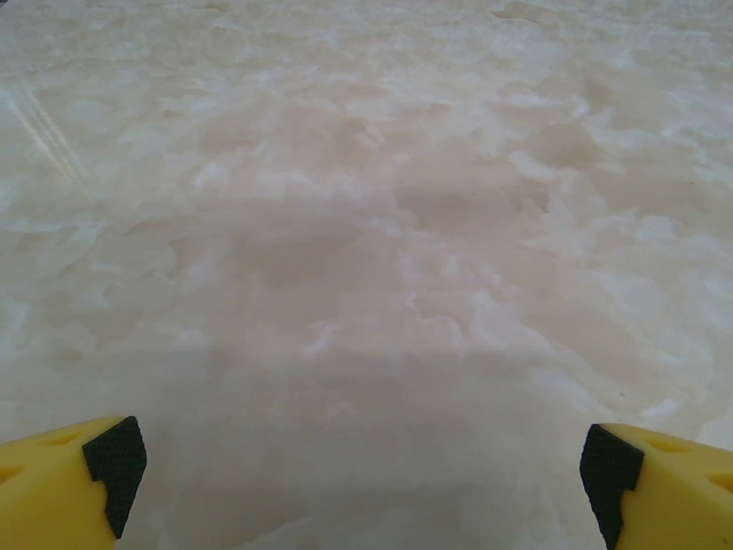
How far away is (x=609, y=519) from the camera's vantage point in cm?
8.4

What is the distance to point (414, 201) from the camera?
8.12 inches

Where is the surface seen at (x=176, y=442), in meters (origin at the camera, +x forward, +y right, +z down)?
(0.144, -0.059, 0.053)

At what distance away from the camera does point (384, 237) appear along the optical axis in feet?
0.636

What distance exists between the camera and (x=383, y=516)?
13.2 cm

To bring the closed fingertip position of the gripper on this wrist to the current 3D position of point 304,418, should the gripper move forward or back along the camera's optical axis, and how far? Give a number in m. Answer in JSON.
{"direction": "forward", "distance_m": 0.055}

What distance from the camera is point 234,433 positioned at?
5.74 inches

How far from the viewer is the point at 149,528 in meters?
0.130

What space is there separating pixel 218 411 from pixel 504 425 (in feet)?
0.312

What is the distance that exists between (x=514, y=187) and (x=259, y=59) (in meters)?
0.176

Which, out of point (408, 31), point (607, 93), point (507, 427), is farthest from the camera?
point (408, 31)

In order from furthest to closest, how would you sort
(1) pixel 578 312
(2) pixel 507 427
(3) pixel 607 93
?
(3) pixel 607 93
(1) pixel 578 312
(2) pixel 507 427

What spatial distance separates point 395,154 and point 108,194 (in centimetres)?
13.8

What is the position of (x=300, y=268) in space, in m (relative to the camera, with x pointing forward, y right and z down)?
(0.184, -0.024, -0.004)

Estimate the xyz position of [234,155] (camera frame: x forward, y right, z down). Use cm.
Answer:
(22.5, -6.2, -6.2)

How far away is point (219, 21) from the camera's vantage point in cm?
30.4

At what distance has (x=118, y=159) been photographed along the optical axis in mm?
223

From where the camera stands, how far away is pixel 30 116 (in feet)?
0.799

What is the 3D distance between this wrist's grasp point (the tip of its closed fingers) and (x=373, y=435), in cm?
5.5

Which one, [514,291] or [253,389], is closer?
[253,389]

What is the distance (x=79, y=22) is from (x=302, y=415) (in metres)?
0.320

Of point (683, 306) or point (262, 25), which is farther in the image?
point (262, 25)

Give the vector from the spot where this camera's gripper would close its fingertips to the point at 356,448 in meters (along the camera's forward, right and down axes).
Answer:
(0.050, -0.002, 0.020)

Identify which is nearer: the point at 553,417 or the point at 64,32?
the point at 553,417

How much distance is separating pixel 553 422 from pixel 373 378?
6.1 cm

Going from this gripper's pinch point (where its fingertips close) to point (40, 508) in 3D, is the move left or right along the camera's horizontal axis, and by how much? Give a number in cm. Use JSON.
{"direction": "left", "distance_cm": 4.8}

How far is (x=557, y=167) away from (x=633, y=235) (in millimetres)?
49
